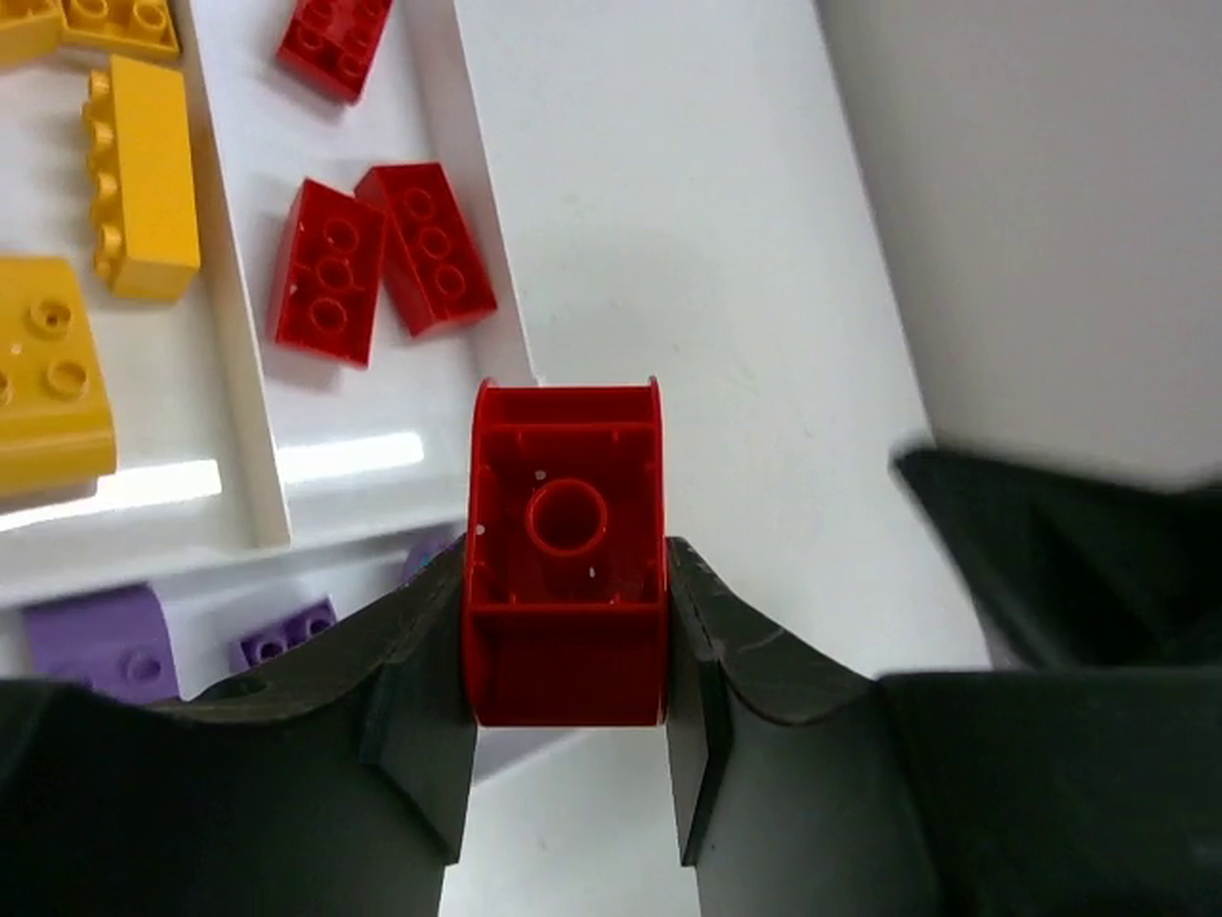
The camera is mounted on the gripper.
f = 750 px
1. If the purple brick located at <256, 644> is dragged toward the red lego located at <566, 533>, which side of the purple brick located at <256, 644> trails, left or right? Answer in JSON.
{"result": "left"}
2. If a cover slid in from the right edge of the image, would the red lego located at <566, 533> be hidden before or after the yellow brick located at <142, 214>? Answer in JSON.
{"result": "before"}
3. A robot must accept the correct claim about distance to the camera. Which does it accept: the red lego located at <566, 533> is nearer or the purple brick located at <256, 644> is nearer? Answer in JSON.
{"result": "the red lego is nearer"}
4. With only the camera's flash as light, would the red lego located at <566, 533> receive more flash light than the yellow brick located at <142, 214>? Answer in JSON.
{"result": "yes"}
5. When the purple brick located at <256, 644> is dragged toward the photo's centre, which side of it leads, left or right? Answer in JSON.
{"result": "right"}
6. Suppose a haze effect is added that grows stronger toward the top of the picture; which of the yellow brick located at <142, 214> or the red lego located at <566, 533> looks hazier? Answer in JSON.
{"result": "the yellow brick"}
